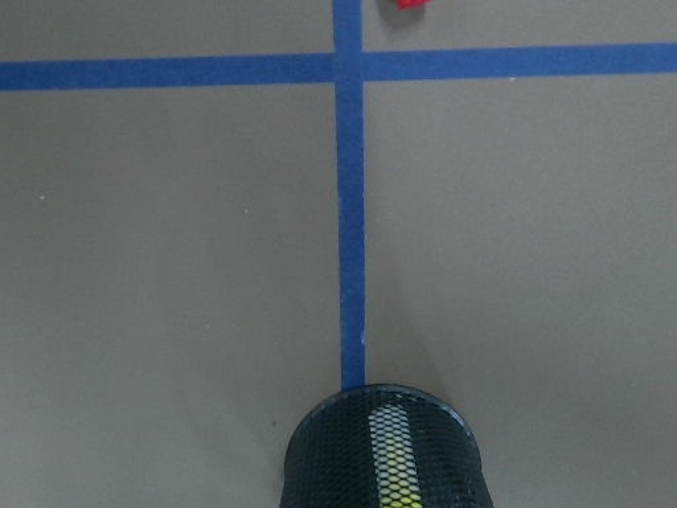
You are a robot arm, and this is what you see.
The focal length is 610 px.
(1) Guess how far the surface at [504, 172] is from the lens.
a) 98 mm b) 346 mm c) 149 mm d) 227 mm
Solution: d) 227 mm
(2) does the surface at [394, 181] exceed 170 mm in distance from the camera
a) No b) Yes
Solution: b) Yes
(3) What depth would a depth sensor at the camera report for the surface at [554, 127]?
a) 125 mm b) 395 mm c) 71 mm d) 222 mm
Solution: d) 222 mm
